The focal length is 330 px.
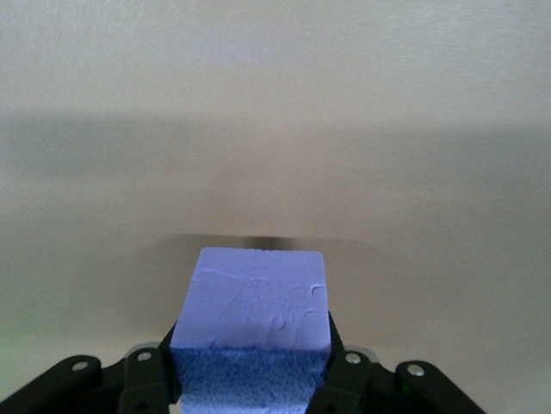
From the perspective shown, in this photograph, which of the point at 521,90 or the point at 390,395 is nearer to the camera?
the point at 390,395

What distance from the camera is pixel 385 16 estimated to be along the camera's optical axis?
0.486 feet

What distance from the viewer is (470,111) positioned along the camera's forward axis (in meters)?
0.163

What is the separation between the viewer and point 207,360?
121 mm

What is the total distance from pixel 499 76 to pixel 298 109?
0.316ft

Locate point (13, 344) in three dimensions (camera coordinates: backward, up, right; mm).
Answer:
(-227, -91, -181)

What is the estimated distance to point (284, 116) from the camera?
165 mm

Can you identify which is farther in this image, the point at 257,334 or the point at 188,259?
the point at 188,259

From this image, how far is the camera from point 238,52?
155 mm

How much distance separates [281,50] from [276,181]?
63 millimetres

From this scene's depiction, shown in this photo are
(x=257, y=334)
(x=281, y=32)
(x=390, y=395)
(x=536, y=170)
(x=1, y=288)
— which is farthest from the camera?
(x=1, y=288)

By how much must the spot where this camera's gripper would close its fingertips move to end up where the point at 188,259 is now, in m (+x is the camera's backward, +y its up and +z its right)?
(-0.034, 0.034, -0.043)

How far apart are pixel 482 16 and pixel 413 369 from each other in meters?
0.151

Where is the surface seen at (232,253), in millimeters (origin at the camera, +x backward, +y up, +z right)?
(-162, -21, -22)

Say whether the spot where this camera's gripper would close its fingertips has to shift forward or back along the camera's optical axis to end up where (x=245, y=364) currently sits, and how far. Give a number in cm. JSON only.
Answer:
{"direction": "back", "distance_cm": 4.2}

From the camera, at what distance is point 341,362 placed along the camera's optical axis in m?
0.112

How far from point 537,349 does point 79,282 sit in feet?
0.986

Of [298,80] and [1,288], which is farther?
[1,288]

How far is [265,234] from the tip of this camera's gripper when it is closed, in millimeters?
56

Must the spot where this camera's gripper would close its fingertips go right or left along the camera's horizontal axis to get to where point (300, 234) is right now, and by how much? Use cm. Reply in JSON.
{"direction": "right", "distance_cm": 2.3}

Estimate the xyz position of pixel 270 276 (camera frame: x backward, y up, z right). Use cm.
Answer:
(-15.0, -2.9, -0.3)

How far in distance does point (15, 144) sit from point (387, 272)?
0.216 meters

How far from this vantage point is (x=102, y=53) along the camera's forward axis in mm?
156

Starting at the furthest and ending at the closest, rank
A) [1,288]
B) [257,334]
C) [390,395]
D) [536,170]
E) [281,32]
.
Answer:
[1,288] > [536,170] > [281,32] > [257,334] > [390,395]

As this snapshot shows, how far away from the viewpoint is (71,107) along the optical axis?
16.5 centimetres

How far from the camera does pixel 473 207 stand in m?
0.182

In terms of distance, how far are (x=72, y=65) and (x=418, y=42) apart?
163 millimetres
